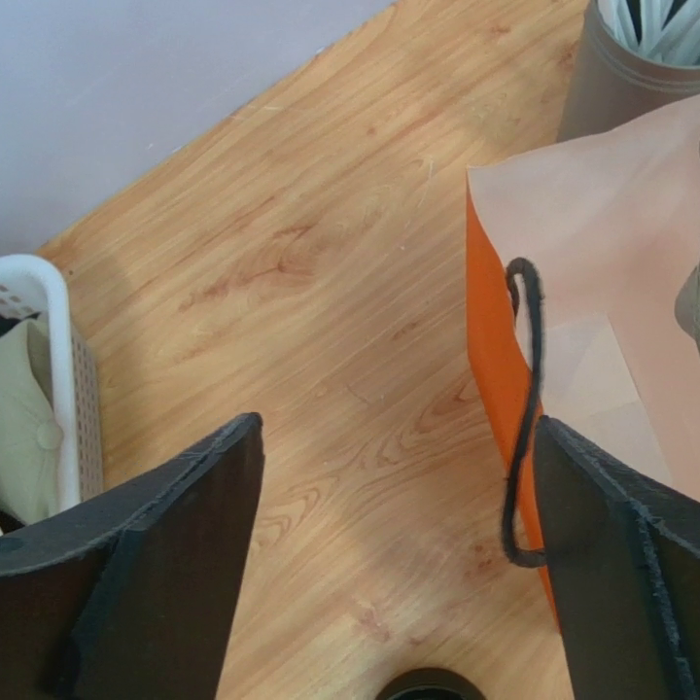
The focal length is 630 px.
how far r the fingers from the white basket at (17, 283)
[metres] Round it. Roughly 0.39m.
